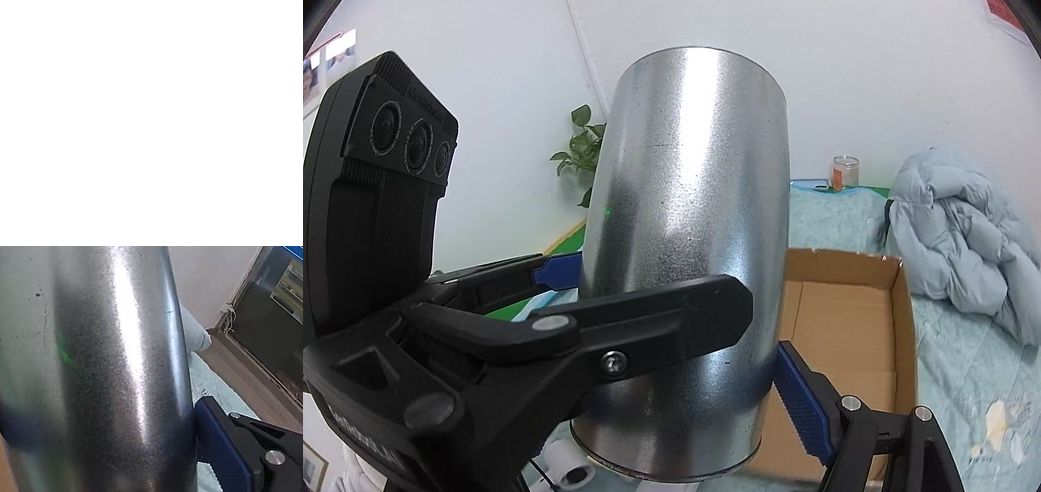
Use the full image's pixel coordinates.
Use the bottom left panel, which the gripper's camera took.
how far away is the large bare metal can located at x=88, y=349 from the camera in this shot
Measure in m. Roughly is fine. 0.08 meters
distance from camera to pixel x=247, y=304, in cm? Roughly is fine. 247 centimeters
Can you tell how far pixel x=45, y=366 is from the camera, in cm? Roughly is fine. 8 centimeters
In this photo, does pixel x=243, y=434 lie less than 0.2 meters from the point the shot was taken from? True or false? true
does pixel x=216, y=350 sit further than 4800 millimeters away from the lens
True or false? false
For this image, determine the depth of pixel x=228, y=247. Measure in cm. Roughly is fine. 178 centimeters
